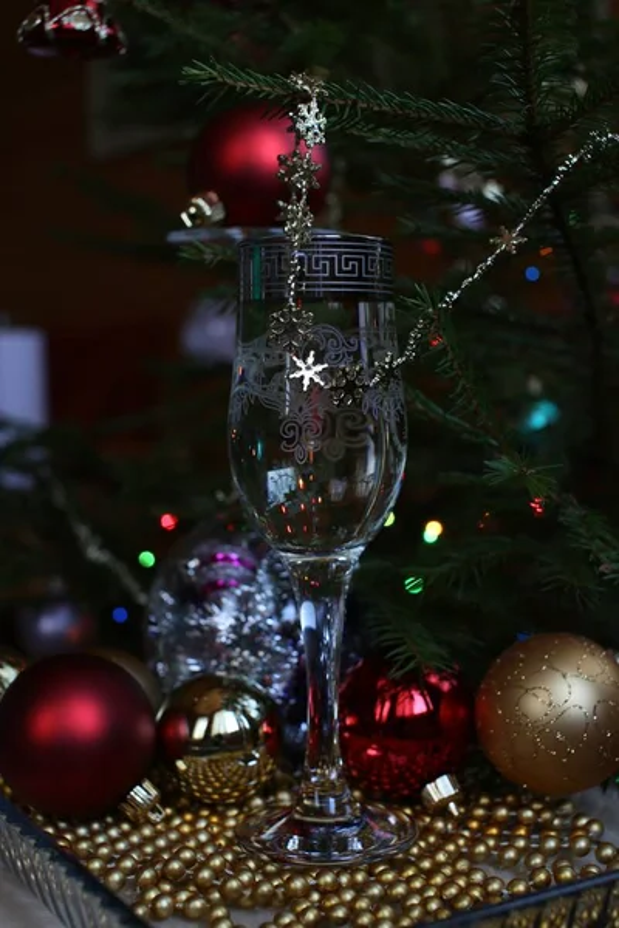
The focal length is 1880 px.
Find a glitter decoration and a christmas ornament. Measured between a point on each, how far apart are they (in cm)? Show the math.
Glitter decoration: at (297, 208), depth ≈ 62.3 cm
Christmas ornament: at (223, 611), depth ≈ 76.9 cm
Gap across the image ≈ 14.9 cm
Depth gap = 76.9 − 62.3 = 14.6 cm
Distance = √(gap across the image² + depth gap²) = √(14.9² + 14.6²) = 20.9 cm
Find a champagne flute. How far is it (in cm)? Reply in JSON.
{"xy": [318, 492], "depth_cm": 61.9}
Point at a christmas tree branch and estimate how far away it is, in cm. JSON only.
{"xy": [344, 96], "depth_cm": 64.2}
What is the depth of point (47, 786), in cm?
67.2
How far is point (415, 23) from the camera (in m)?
0.931
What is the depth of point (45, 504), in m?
0.995
